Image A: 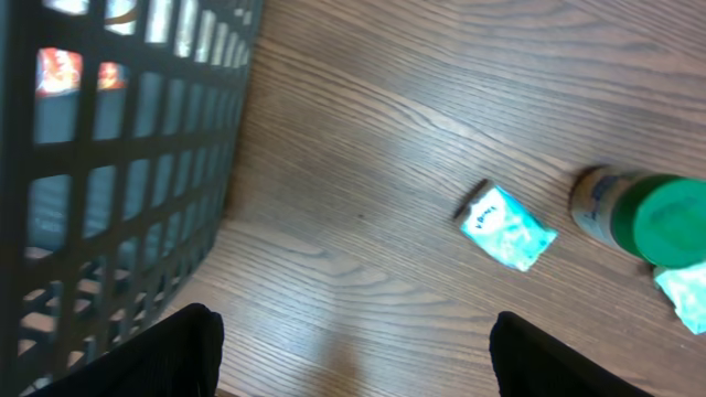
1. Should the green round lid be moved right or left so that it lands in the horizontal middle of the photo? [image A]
Left.
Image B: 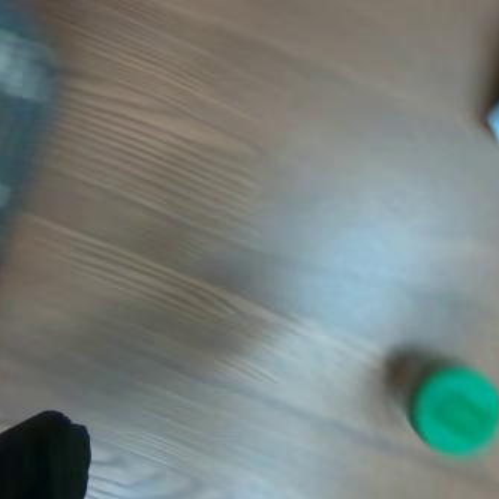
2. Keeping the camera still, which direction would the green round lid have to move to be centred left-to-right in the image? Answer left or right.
Left.
